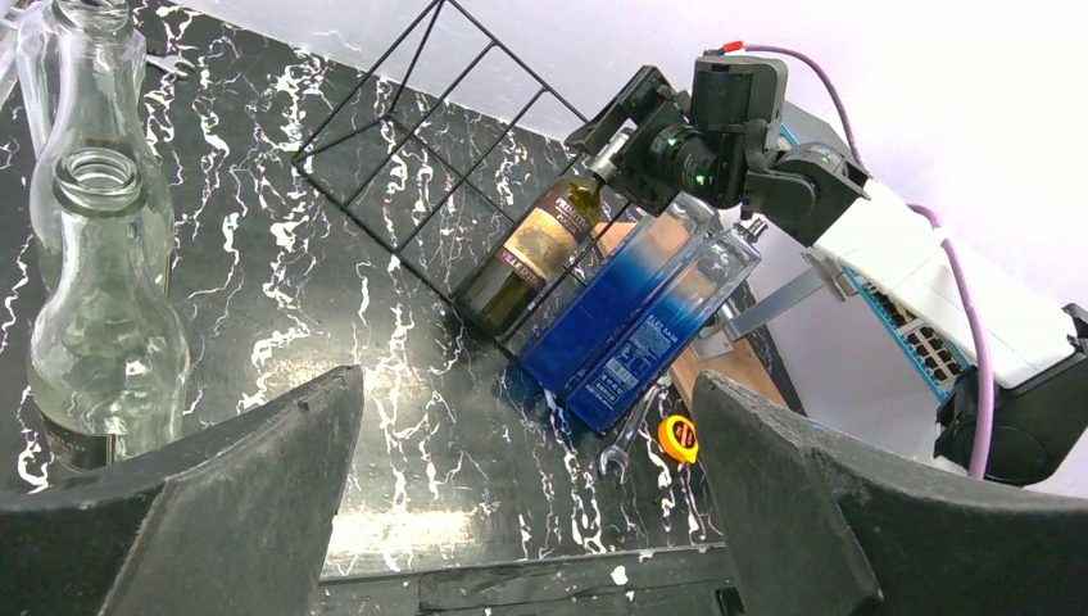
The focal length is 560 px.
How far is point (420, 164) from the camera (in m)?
0.785
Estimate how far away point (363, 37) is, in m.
0.795
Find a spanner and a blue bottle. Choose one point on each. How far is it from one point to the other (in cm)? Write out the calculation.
Spanner: pixel (613, 456), depth ≈ 67.8 cm
Blue bottle: pixel (561, 352), depth ≈ 64.8 cm
Offset in the image plane ≈ 14.5 cm
Depth offset = 67.8 - 64.8 = 3.0 cm
Straight-line distance = sqrt(offset in the image plane^2 + depth offset^2) = sqrt(14.5^2 + 3.0^2) = 14.8 cm
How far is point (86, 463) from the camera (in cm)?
37.1
